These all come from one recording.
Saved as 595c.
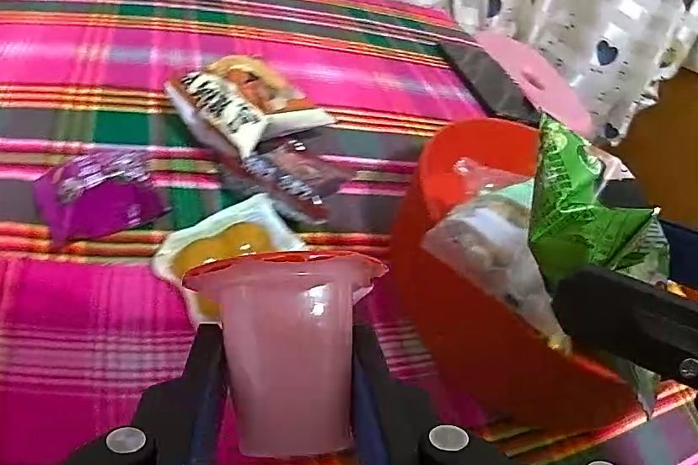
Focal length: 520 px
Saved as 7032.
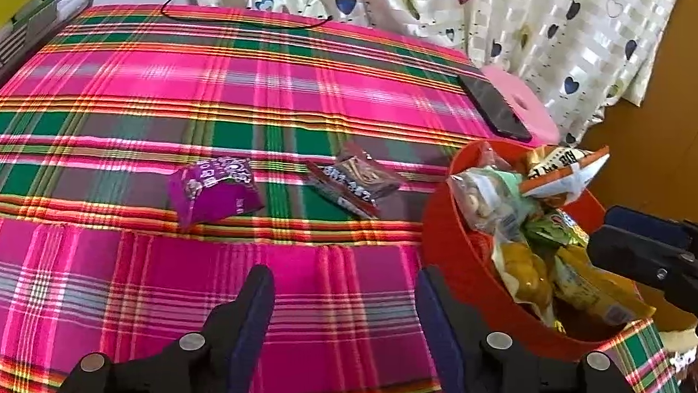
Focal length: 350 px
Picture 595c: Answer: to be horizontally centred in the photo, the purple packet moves right.
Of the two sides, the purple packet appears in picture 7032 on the left.
